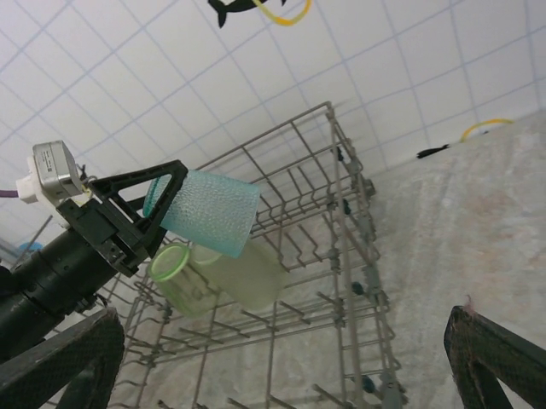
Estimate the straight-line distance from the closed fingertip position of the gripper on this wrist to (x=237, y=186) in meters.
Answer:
0.231

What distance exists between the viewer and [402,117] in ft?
1.675

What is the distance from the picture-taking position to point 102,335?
85 millimetres

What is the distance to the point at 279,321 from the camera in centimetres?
45.8

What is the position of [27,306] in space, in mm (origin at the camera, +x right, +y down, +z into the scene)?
(-188, 77, 249)

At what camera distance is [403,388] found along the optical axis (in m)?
0.324

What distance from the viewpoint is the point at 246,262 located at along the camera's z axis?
390 mm

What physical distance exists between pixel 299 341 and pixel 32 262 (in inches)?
11.93

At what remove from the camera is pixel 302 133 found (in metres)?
0.546

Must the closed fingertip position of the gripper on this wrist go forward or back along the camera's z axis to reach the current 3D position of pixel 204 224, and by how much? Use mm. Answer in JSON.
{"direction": "forward", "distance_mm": 212}

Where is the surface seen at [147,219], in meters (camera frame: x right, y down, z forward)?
(-0.104, 0.012, 0.268)

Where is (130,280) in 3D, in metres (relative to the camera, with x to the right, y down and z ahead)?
(-0.300, 0.156, 0.682)

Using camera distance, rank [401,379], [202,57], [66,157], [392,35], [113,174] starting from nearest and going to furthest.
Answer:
[66,157] → [401,379] → [392,35] → [202,57] → [113,174]

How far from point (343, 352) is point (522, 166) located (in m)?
0.322

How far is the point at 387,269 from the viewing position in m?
0.423

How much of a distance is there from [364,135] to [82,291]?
442 millimetres

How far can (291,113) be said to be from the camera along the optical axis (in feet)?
1.718

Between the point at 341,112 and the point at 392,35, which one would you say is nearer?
the point at 392,35

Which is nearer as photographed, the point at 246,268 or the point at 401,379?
the point at 401,379

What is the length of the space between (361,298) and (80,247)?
0.312m

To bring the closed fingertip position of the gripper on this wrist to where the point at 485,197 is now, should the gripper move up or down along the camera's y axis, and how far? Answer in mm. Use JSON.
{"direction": "up", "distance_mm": 44}

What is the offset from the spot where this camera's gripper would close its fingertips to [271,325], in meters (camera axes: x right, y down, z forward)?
(-0.008, 0.131, 0.365)

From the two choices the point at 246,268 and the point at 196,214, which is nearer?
the point at 196,214

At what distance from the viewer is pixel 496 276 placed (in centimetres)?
34.7

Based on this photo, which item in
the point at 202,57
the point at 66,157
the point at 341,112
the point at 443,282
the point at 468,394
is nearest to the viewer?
the point at 468,394

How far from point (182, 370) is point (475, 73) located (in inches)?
23.66

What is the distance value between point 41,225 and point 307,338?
68.3 cm
